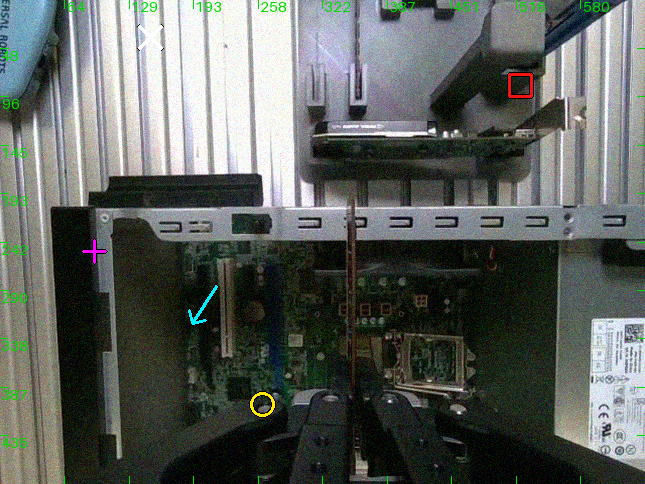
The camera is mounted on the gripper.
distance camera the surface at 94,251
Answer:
7.9 in
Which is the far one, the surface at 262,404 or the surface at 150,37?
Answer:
The surface at 150,37
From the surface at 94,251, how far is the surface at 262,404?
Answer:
5.5 in
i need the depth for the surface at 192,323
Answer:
14.1 in
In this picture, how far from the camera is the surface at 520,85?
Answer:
12.9 in
